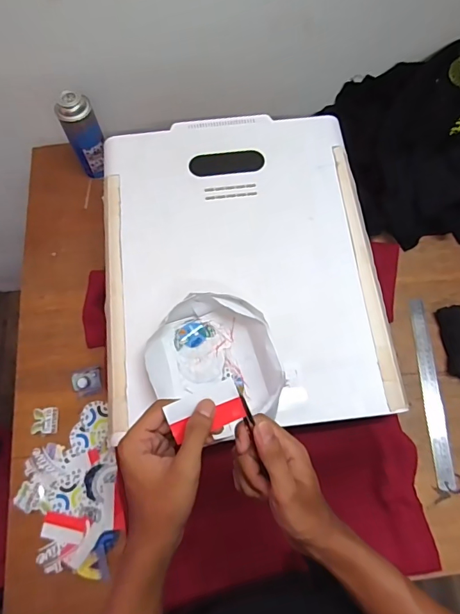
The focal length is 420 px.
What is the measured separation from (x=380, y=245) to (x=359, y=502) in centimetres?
45.9

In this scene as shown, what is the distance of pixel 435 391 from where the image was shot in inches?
28.62

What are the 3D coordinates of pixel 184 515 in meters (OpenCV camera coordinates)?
(-0.038, 0.176, 0.359)

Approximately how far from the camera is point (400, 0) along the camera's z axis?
2.682 ft

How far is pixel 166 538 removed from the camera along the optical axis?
1.158 feet

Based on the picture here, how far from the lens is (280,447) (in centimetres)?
38.6

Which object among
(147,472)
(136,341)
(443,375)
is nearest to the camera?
(147,472)

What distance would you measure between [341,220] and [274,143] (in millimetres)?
176

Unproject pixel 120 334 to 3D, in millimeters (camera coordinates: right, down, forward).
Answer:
(-155, 39, 601)

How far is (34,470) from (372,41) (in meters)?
1.01

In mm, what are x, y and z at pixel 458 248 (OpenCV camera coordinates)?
(439, -111, 815)

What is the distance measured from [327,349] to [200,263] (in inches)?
8.90

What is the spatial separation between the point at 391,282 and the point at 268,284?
0.30 metres

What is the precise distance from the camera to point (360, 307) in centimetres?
60.7

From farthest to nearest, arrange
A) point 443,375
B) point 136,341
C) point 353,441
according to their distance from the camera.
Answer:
point 443,375
point 353,441
point 136,341

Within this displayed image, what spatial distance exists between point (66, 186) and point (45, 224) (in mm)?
93

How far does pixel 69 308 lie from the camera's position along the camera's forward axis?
0.79 meters

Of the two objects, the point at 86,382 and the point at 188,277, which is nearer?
the point at 188,277

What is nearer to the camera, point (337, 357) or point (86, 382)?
point (337, 357)

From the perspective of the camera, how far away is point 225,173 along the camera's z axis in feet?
2.25

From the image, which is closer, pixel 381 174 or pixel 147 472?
pixel 147 472

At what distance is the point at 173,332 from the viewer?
594 mm

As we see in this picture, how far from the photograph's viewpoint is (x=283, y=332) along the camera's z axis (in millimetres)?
613
